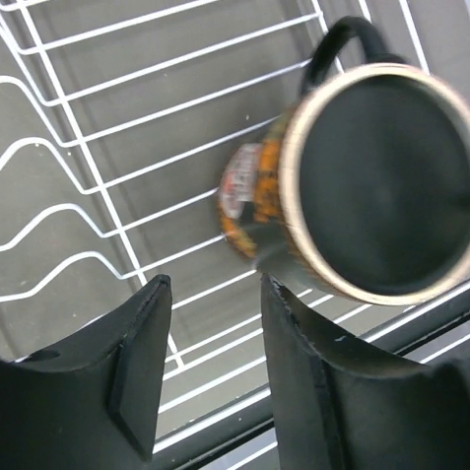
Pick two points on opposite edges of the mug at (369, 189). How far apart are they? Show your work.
Physical size ~ 10.7 cm
Edge pixels: (298, 283), (449, 86)
Apparent size = sqrt((449 - 298)**2 + (283 - 86)**2) = 248 px
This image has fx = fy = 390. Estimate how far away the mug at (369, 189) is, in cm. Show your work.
Distance = focal length * physical size / apparent size = 390 * 10.7 / 248 = 16.8 cm
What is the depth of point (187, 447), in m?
0.29
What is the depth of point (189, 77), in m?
0.28
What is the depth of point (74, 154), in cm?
26.0
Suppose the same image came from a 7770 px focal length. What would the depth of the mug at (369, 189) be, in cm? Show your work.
Distance = focal length * physical size / apparent size = 7770 * 10.7 / 248 = 335.2 cm
